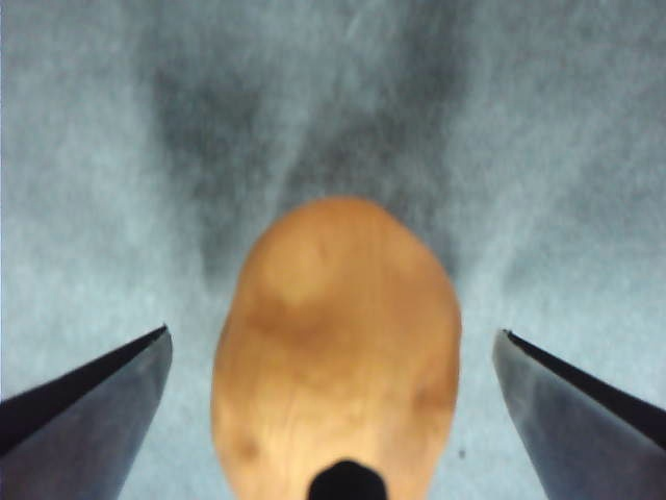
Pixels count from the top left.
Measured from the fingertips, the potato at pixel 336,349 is 42 mm away.
